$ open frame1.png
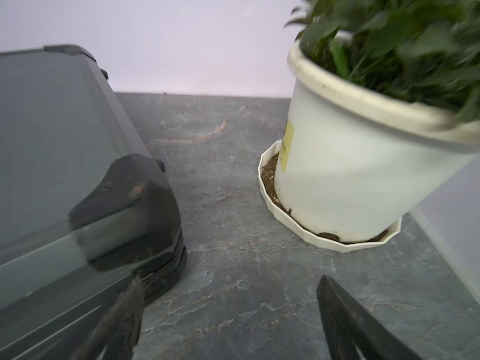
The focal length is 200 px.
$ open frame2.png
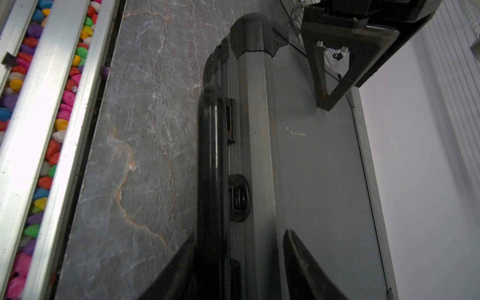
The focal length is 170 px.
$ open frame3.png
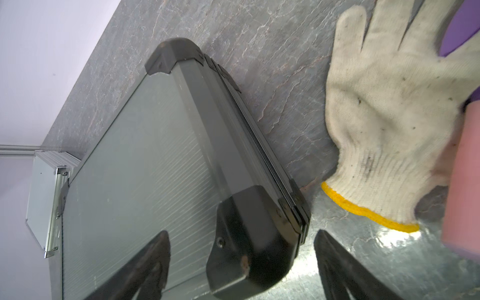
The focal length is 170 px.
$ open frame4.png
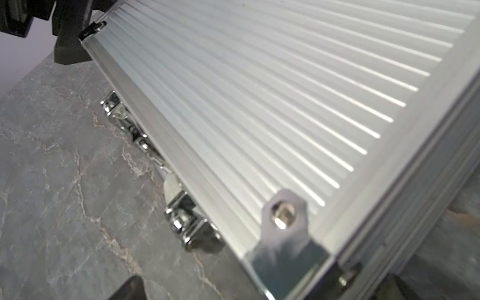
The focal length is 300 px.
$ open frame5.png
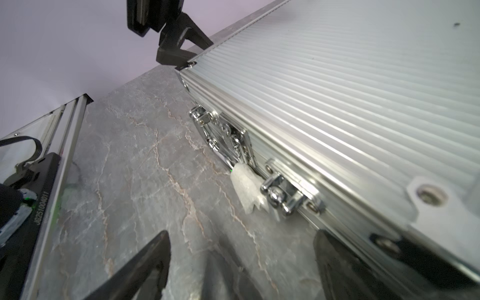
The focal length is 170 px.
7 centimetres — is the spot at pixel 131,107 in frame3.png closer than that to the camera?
No
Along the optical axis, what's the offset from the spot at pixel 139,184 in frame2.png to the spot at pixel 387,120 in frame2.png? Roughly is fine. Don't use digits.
Forty centimetres
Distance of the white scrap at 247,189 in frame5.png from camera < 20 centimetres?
Yes
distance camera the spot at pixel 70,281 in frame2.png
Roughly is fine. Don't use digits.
Twelve centimetres
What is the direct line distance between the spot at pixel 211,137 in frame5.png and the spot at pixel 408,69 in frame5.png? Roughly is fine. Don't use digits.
Thirteen centimetres
